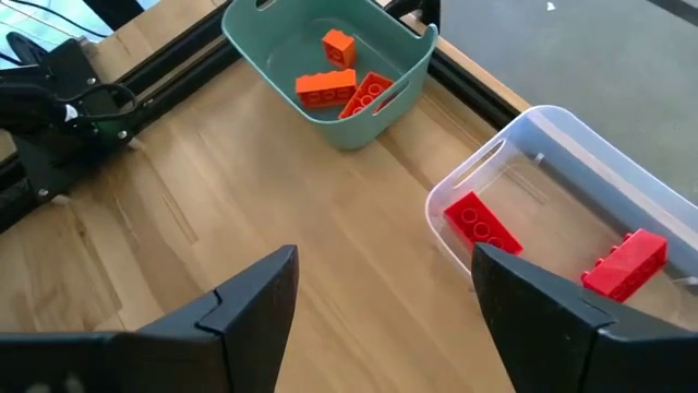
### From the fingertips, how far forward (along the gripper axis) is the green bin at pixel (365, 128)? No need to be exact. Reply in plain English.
The fingertips would draw level with the green bin at pixel (365, 128) after a forward move of 0.24m.

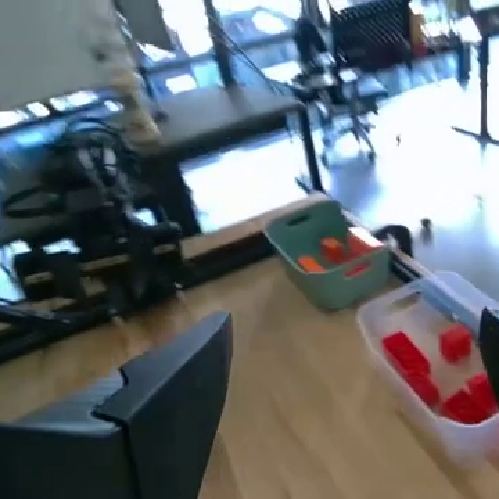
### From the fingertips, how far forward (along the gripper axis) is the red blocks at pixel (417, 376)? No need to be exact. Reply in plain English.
The fingertips would draw level with the red blocks at pixel (417, 376) after a forward move of 0.32m.

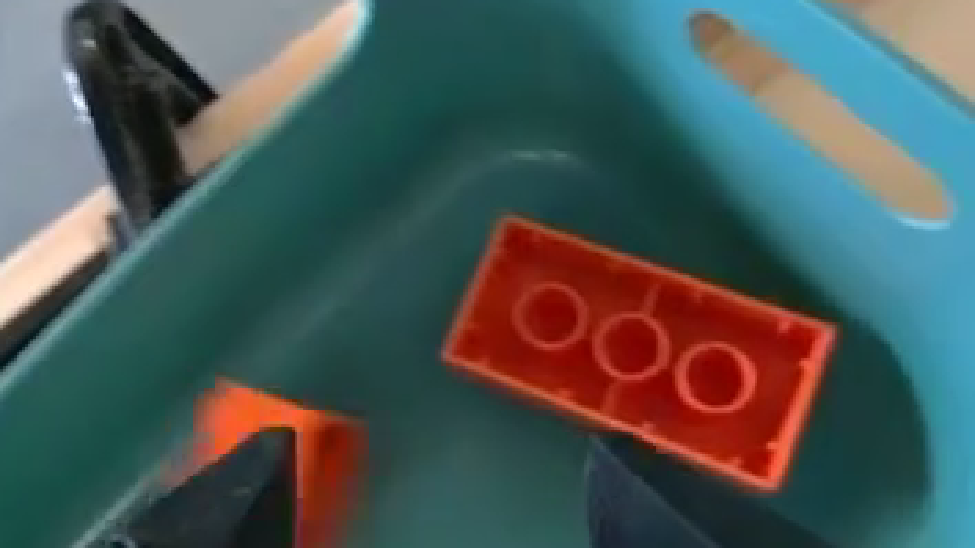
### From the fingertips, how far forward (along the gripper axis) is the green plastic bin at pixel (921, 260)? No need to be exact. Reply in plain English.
The fingertips would draw level with the green plastic bin at pixel (921, 260) after a forward move of 0.04m.

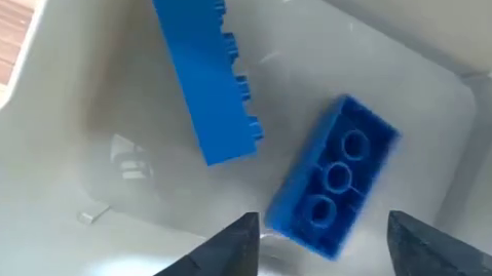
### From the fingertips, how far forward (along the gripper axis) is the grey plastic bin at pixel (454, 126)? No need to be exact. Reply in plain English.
The fingertips would draw level with the grey plastic bin at pixel (454, 126) after a forward move of 0.08m.

